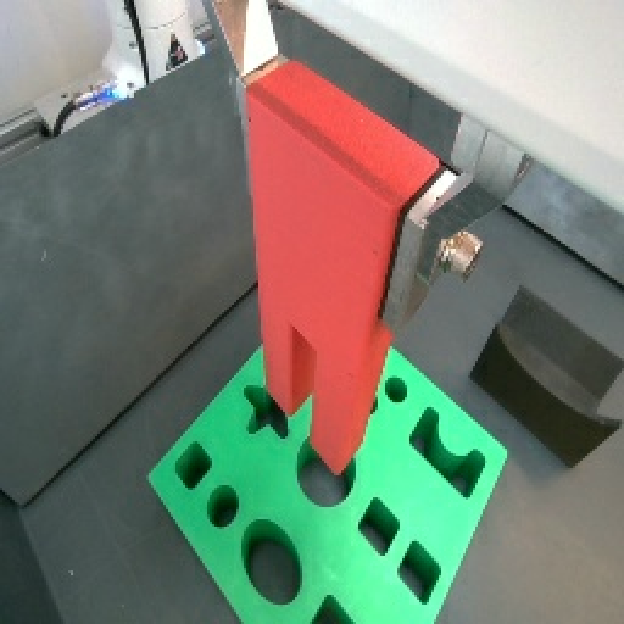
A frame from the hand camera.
The spot at pixel (391, 361) is how far from the camera?
A) 73 cm B) 39 cm C) 21 cm D) 137 cm
B) 39 cm
From the camera, how far is the spot at pixel (561, 57)?
A) 6 cm B) 9 cm
A) 6 cm
What is the distance between the camera and the green board located at (244, 464)?
A) 50 cm B) 34 cm
B) 34 cm
need distance the spot at pixel (101, 498) to the green board located at (244, 464)
A) 15 cm B) 31 cm
A) 15 cm
How far off is the spot at pixel (288, 154) from whoever took this picture?
A) 13 cm B) 3 cm C) 6 cm D) 27 cm
A) 13 cm
What's the depth of the spot at pixel (101, 498) in this frame?
A) 71 cm B) 37 cm
B) 37 cm
Looking at this photo, is the spot at pixel (422, 313) or the spot at pixel (574, 552) farther from where the picture was taken?
A) the spot at pixel (574, 552) B) the spot at pixel (422, 313)
B) the spot at pixel (422, 313)
